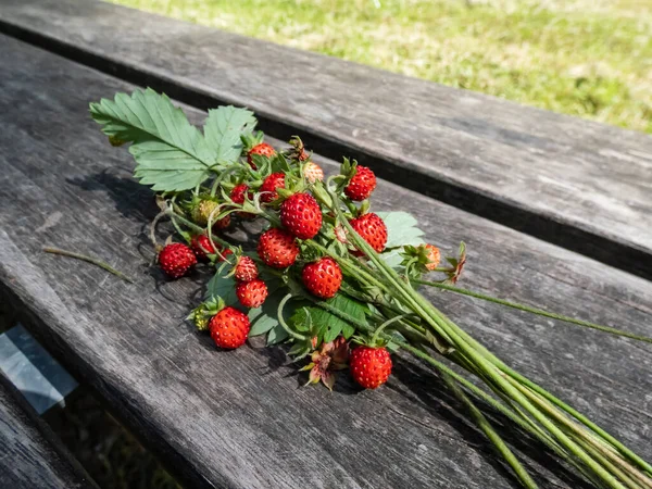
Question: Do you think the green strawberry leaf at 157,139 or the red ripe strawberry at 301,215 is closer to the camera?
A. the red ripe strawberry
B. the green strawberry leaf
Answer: A

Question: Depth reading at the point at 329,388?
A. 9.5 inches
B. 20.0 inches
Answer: A

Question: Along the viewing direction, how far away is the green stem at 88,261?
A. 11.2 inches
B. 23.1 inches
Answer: A

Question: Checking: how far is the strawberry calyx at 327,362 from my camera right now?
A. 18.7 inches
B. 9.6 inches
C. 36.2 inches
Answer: B

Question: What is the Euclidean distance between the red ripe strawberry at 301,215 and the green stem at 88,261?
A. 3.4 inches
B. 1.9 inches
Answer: A

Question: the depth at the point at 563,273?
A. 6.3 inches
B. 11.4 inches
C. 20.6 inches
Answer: B

